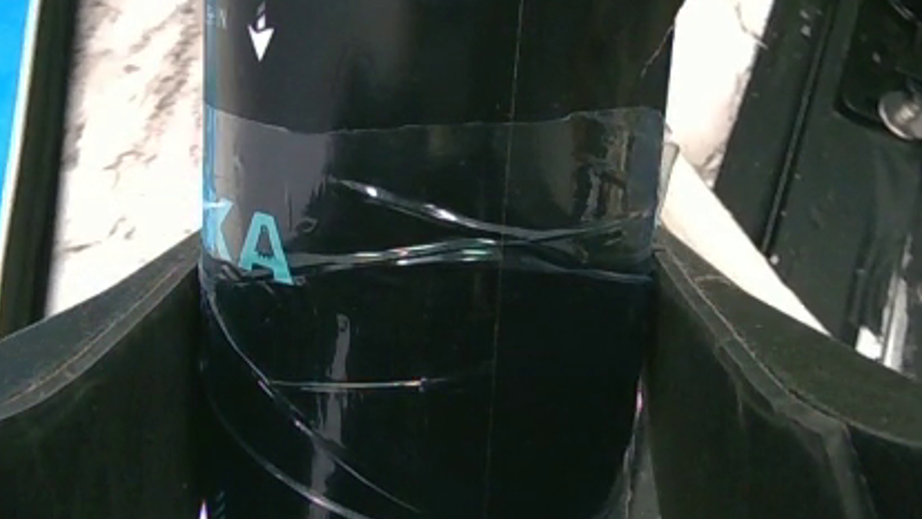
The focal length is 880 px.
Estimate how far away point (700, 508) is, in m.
0.110
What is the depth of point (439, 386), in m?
0.100
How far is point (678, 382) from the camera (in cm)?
12.1
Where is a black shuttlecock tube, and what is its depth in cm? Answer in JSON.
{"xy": [433, 116], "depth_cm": 9.4}
